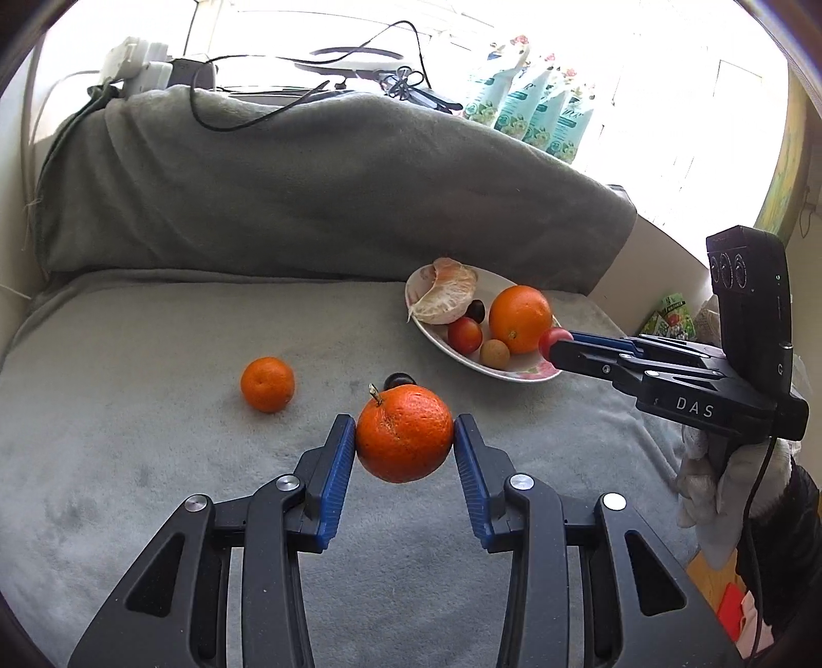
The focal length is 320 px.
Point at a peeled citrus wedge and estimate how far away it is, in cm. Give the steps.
Location: (446, 302)
Endpoints: (430, 288), (467, 308)
Apparent span = √((467 − 430)² + (308 − 288)²) = 42 px
Actual span ≈ 3.8 cm
Depth = focal length × actual span ÷ apparent span = 320 × 3.8 ÷ 42 = 29.0 cm
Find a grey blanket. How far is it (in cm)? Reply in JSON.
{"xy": [358, 184], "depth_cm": 24.9}
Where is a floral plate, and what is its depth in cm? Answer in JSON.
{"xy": [529, 367], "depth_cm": 27.6}
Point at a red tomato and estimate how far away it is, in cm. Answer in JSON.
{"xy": [555, 335], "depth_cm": 18.4}
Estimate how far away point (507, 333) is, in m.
0.275
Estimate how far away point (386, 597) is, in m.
0.127
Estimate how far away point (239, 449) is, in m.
0.171
